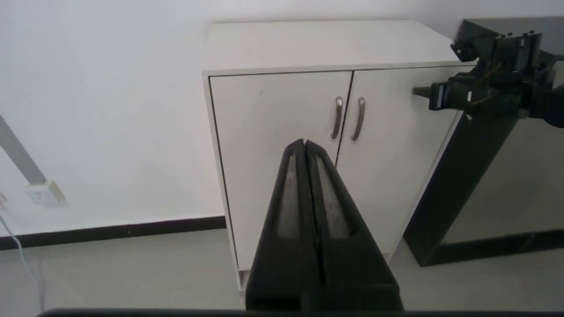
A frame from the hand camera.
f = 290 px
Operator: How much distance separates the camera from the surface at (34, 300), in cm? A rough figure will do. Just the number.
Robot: 91
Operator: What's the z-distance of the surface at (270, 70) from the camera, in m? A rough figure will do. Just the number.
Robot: 0.44
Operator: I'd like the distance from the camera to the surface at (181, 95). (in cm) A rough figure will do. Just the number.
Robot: 74
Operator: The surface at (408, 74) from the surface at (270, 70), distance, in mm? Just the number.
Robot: 241
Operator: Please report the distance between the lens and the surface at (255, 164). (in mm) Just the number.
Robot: 562
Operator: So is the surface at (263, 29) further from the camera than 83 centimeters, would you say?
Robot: No.
